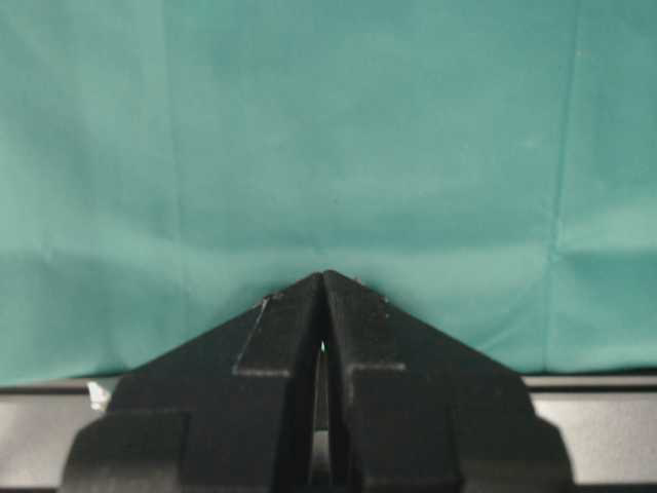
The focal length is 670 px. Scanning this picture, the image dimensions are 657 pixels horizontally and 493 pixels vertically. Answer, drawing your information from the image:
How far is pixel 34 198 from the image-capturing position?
0.469 m

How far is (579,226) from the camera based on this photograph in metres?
0.455

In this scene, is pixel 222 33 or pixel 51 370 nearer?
pixel 222 33

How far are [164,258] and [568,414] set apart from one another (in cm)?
32.9

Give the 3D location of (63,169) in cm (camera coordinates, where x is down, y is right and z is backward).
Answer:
(-5.9, -18.0, -45.9)

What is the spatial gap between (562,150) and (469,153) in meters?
0.060

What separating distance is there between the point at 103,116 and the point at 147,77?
0.136ft

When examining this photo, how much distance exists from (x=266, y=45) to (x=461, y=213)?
0.169m

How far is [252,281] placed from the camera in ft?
1.575

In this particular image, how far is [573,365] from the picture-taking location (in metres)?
0.497

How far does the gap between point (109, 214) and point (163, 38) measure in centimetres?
12.8

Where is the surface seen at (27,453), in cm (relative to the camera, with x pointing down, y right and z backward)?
(16.4, -24.8, -55.5)

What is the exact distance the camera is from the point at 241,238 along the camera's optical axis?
0.468 m

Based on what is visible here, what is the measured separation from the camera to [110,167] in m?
0.456

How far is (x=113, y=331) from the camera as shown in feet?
1.651

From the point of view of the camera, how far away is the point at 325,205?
0.456 metres

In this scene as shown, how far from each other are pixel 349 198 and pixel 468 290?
4.28 inches

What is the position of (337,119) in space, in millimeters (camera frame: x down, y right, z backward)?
(-89, 8, -433)

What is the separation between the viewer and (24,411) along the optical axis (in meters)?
0.541
